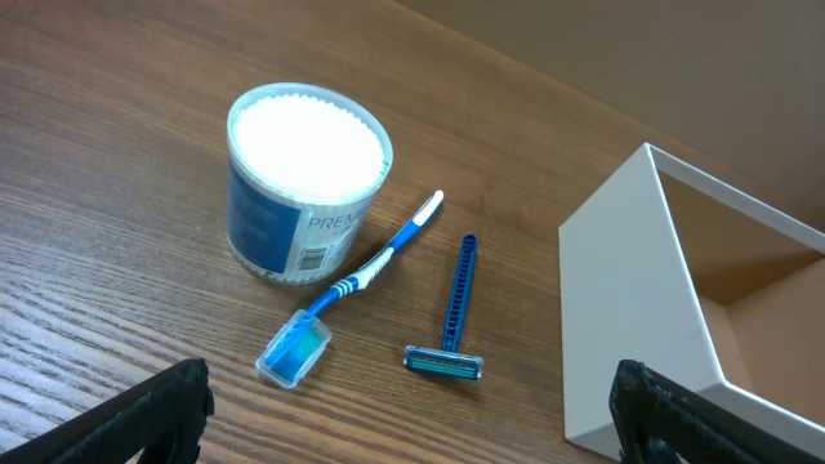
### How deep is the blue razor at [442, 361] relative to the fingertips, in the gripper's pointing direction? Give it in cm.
11.0

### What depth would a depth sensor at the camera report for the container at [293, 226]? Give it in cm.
19.9

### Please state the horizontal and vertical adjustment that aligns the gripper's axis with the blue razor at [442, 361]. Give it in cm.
1.7 right; 9.7 down

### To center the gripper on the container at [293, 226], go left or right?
left

